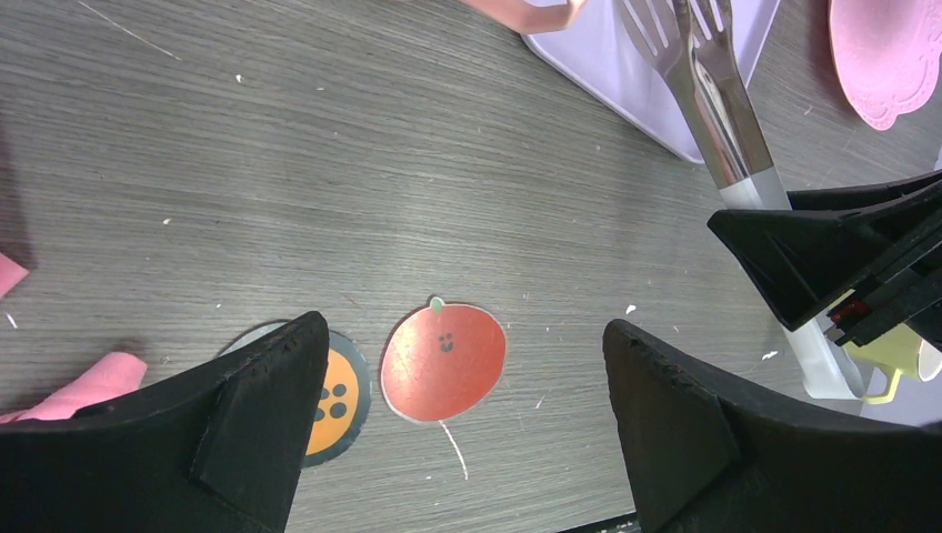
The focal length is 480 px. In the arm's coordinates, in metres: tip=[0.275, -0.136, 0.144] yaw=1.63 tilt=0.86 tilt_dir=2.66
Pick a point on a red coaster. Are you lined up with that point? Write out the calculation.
Red coaster: at (444, 361)
Going straight down, the gripper lands at: (342, 268)
Gap right in the picture ≈ 0.062 m
Gap up in the picture ≈ -0.065 m
Picture right, in the arm's axes = (cos(yaw), sin(yaw)) = (cos(1.63), sin(1.63)) = (-0.059, 0.998)
Picture up, in the arm's axes = (-sin(yaw), cos(yaw)) = (-0.998, -0.059)
Move = gap right * picture right + gap up * picture up = 0.062 * (-0.059, 0.998) + (-0.065) * (-0.998, -0.059) = (0.061, 0.066) m
New position = tip + move = (0.275, -0.136) + (0.061, 0.066) = (0.336, -0.070) m
Length of the move = sqrt(0.061^2 + 0.066^2) = 0.090 m
Lined up (within 0.02 m)? 0.090 >= 0.02, so no
